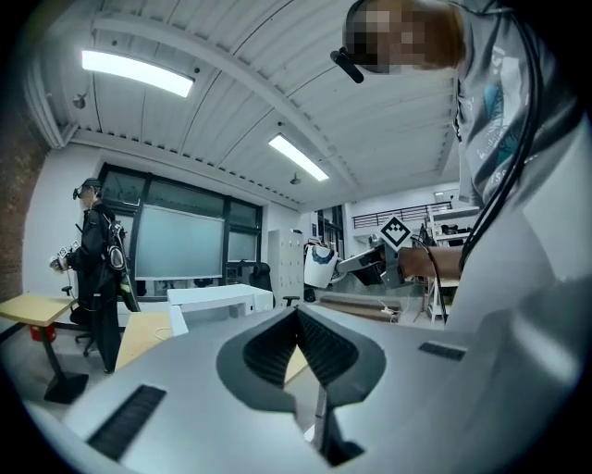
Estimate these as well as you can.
the spot at pixel (413,290) or the spot at pixel (406,233) nearer camera - The spot at pixel (406,233).
the spot at pixel (289,114) or the spot at pixel (289,242) nearer camera - The spot at pixel (289,114).
the spot at pixel (328,205) or the spot at pixel (229,200) nearer camera - The spot at pixel (229,200).
measured depth of the spot at pixel (388,161) - 2.2 meters.
point-to-point distance the spot at pixel (289,114)–the spot at pixel (229,200) - 2.4 meters.
the spot at pixel (328,205) distance from the spot at pixel (406,233) - 3.8 meters.
